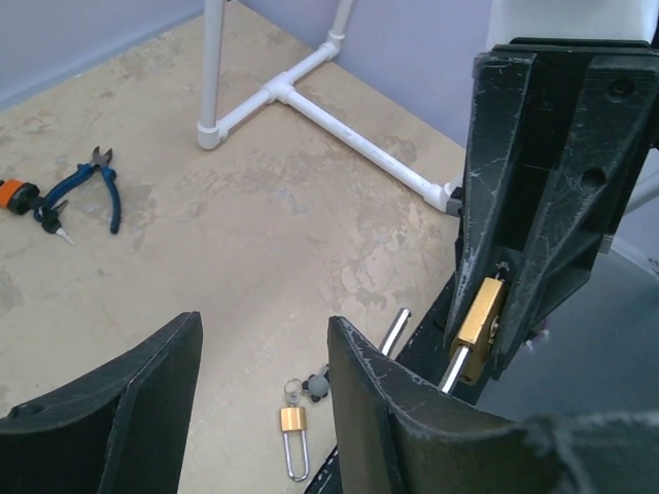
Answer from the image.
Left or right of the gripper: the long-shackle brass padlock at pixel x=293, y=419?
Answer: right
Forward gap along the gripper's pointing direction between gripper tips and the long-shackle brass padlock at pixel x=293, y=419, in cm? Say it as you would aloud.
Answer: twelve centimetres
